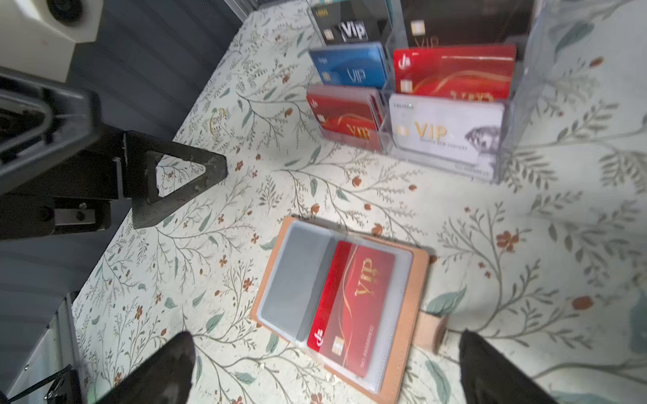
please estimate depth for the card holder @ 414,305 Around 7.7 inches.
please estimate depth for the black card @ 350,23 Around 9.5 inches.
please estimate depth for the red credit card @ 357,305 Around 8.4 inches.
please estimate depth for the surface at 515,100 Around 6.7 inches.
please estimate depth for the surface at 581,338 Around 5.8 inches.
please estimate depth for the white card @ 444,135 Around 8.1 inches.
